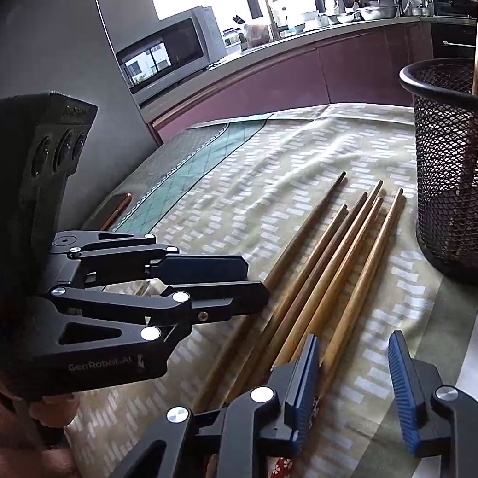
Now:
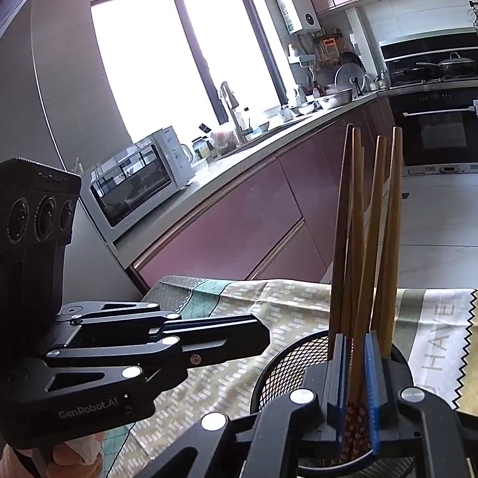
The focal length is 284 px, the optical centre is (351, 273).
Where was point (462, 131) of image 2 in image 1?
out of view
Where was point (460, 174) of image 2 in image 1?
out of view
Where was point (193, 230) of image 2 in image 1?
[222, 98]
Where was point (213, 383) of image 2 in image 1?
[257, 184]
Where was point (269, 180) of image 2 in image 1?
[305, 67]
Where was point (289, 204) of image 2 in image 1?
[321, 95]
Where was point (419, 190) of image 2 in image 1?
hidden
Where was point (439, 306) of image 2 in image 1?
out of view
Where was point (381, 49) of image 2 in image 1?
out of view
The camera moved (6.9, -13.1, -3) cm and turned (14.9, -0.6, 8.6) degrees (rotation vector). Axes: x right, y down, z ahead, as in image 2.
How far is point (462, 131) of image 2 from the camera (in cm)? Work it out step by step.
In image 1: out of view, so can't triangulate
Estimated depth: about 192.1 cm
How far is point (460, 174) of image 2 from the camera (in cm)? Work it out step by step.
In image 1: out of view, so can't triangulate
Estimated depth: about 216.6 cm
